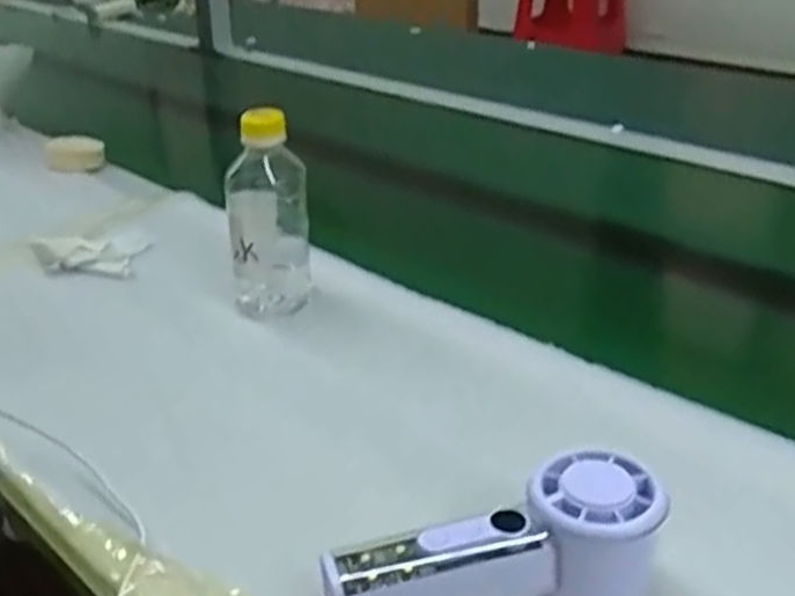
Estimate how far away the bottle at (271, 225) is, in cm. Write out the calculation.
Edge pixels: (258, 106), (273, 316)
Actual size ~ 15.0 cm
Apparent size = sqrt((273 - 258)**2 + (316 - 106)**2) = 211 px
Focal length ~ 880 px
Distance from the camera = focal length * actual size / apparent size = 880 * 15.0 / 211 = 62.6 cm
